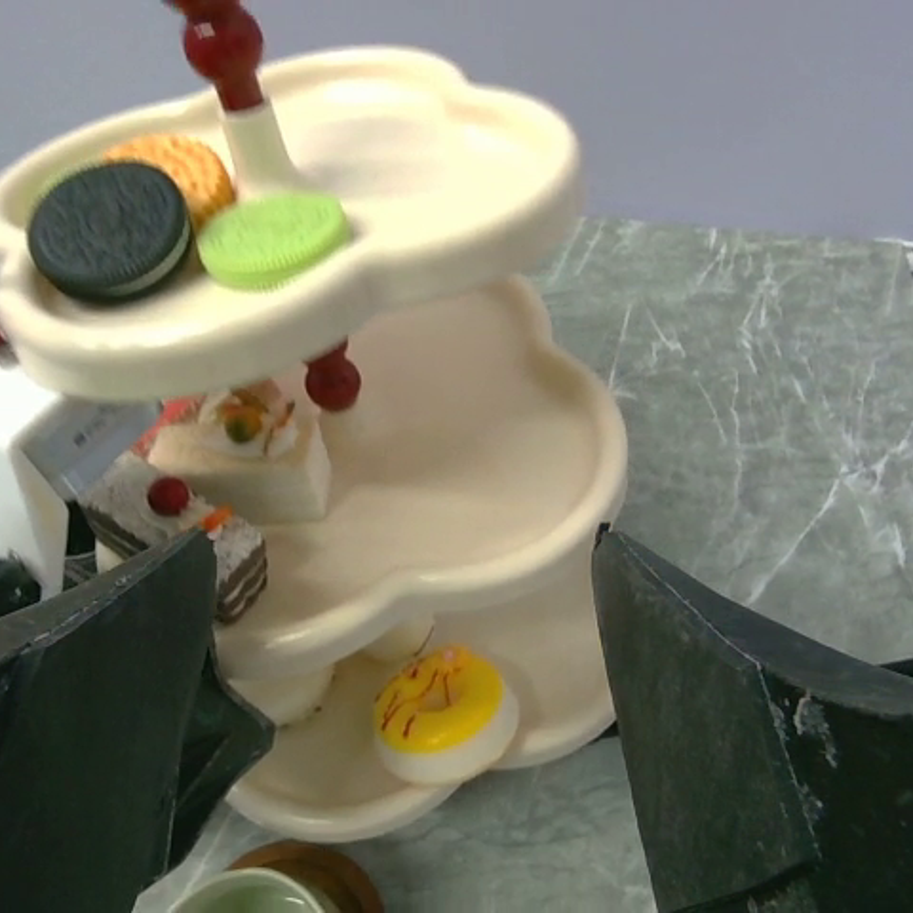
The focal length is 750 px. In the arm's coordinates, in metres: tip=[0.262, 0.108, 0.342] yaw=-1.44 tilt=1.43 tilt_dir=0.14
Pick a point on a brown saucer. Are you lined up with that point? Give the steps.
Brown saucer: pixel (320, 866)
Where the gripper would land, going straight down: (443, 743)
Error right in the picture ≈ -0.072 m
Error up in the picture ≈ -0.041 m
Picture right, in the arm's axes = (cos(yaw), sin(yaw)) = (cos(-1.44), sin(-1.44)) = (0.130, -0.991)
Picture up, in the arm's axes = (-sin(yaw), cos(yaw)) = (0.991, 0.130)
Move = error right × picture right + error up × picture up = -0.072 × (0.130, -0.991) + (-0.041) × (0.991, 0.130) = (-0.050, 0.066) m
Goal = tip + move = (0.262, 0.108) + (-0.050, 0.066) = (0.212, 0.174) m
Length of the move = √((-0.050)² + 0.066²) = 0.083 m
Lined up (within 0.02 m)? 0.083 ≥ 0.02, so no
